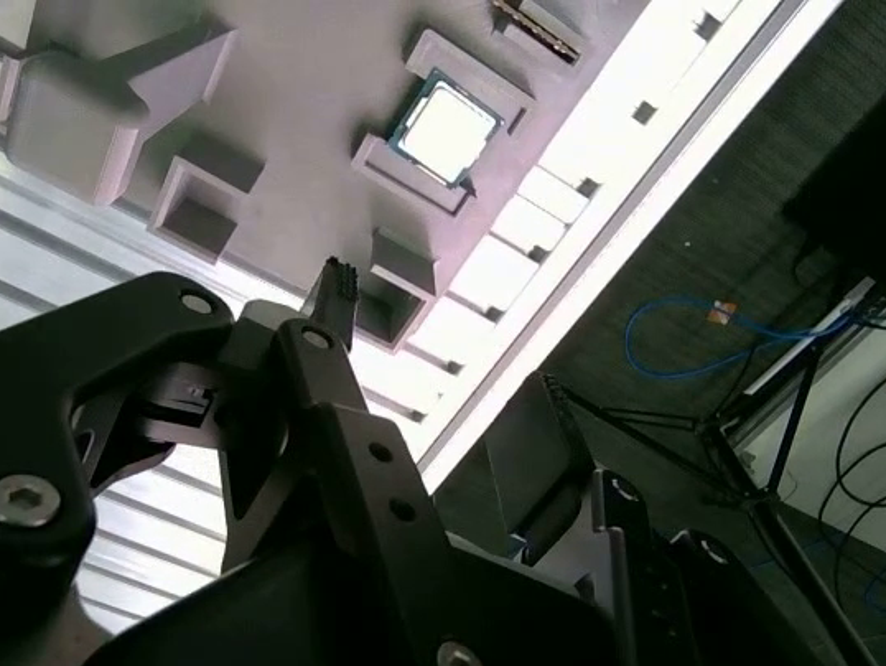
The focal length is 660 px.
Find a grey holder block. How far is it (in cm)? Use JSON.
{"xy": [188, 185], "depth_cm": 29.9}
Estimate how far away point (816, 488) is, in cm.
139.9
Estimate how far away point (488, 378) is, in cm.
38.4
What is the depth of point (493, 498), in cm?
160.6
